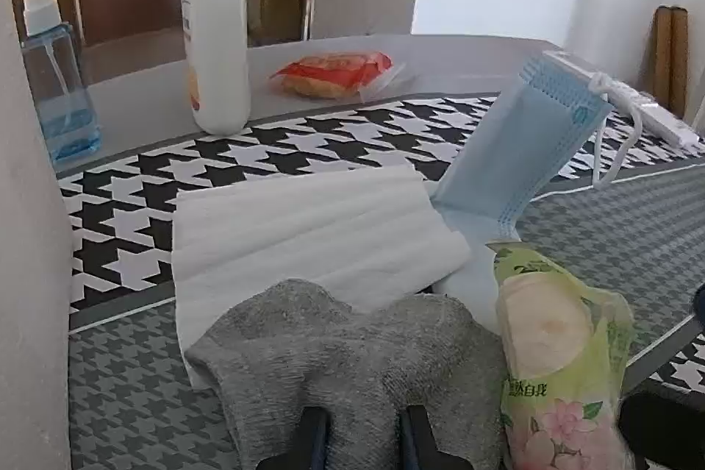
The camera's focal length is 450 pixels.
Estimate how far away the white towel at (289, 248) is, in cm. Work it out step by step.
Physical size ≈ 11.5 cm
Endpoints: (174, 276), (437, 214)
Size in pixels = √((437 − 174)² + (276 − 214)²) = 270 px
Depth = focal length × physical size ÷ size in pixels = 450 × 11.5 ÷ 270 = 19.2 cm
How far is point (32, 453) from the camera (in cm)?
9.3
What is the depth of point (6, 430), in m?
0.083
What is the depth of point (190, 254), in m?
0.178
